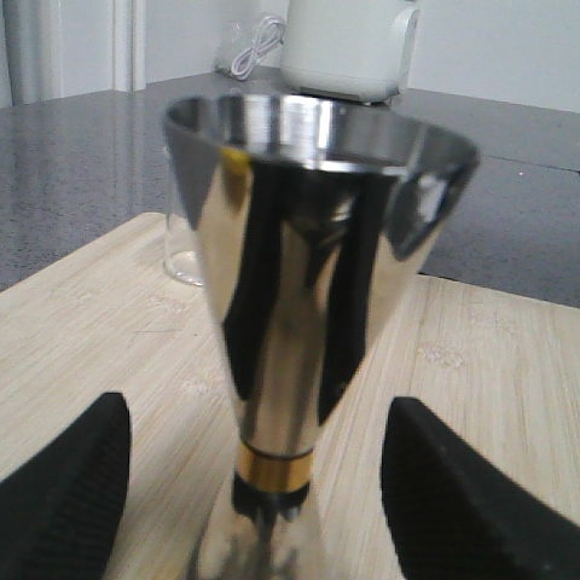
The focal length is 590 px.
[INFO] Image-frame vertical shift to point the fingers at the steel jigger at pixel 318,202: Up.
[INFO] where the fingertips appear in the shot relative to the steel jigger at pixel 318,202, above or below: Below.
